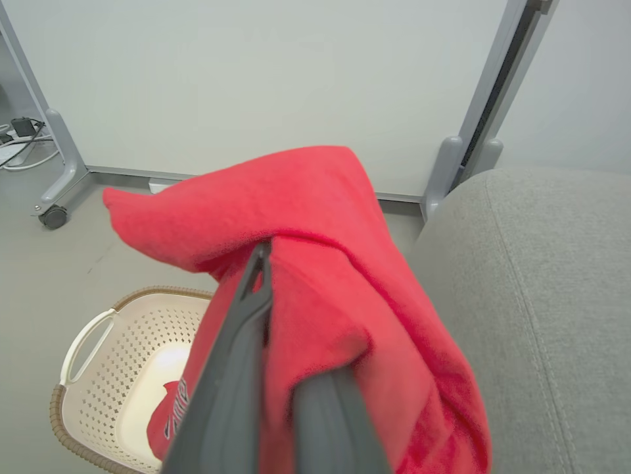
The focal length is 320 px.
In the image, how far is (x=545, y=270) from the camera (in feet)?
0.977

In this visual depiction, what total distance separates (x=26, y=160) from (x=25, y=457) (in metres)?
0.977

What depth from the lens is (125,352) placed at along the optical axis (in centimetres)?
47.5

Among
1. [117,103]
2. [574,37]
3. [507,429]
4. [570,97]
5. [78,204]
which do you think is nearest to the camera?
[507,429]

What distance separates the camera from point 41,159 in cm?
97.9

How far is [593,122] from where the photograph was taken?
0.641 meters

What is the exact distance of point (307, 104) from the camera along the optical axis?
0.666 metres

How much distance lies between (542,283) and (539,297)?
0.048 ft

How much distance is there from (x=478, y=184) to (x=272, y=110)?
17.34 inches

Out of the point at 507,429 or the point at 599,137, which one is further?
the point at 599,137

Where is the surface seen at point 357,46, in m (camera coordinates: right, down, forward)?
(0.075, -0.345, 0.585)

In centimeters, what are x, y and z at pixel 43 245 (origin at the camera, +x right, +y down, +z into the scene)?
(-67.5, 2.2, 71.6)

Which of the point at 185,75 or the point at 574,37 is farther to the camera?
the point at 185,75

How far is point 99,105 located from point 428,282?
2.632 ft

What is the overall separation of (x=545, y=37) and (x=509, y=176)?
32.2 cm

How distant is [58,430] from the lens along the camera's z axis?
32.5 cm

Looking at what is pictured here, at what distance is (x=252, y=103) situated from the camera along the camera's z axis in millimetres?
673

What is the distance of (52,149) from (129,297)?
94.9cm

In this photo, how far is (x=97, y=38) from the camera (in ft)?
1.958

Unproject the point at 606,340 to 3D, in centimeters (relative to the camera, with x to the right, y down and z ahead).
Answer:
(20.7, 7.4, 24.3)

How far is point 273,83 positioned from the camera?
642mm

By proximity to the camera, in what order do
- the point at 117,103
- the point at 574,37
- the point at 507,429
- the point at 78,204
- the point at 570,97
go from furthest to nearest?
the point at 78,204, the point at 117,103, the point at 570,97, the point at 574,37, the point at 507,429

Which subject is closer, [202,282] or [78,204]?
[202,282]
